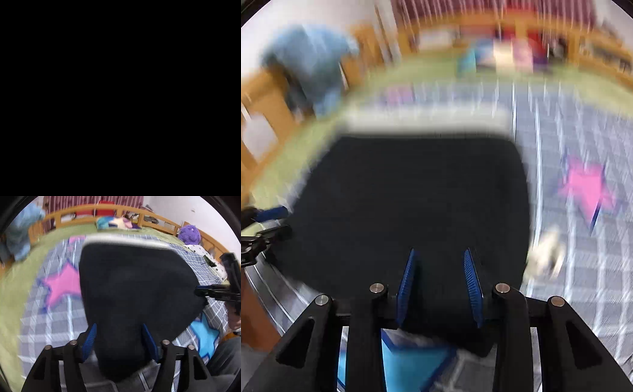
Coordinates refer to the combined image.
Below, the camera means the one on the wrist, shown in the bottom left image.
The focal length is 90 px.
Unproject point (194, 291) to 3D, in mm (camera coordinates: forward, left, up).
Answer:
(182, -199, 23)

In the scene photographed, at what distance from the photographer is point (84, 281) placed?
0.164 metres

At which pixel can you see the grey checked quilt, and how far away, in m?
[63,316], 0.139 m

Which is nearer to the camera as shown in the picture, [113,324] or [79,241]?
[113,324]

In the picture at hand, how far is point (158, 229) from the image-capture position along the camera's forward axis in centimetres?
91.1

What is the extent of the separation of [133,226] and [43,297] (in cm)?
79.5

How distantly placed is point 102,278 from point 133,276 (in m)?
0.060

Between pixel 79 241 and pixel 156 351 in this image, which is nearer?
pixel 156 351

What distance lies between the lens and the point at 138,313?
142mm

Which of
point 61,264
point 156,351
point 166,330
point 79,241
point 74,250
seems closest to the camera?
point 156,351

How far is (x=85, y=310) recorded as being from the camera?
151mm

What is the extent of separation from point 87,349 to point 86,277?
0.432 ft

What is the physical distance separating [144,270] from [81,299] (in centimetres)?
14.3

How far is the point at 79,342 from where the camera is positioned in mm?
74

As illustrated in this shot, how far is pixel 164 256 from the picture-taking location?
232 mm

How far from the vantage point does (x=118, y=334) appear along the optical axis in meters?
0.123

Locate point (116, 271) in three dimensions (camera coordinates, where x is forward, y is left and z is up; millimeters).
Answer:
(175, 4, 56)

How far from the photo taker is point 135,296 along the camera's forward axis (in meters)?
0.155
